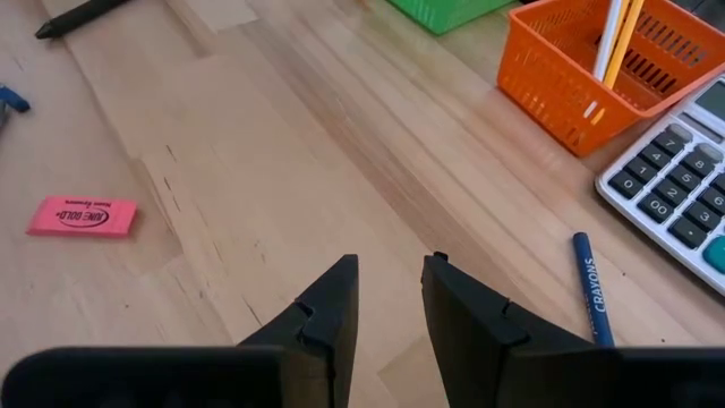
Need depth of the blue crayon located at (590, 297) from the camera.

20.4 cm

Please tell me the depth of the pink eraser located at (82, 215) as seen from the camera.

18.7 cm

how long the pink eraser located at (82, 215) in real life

4.8 cm

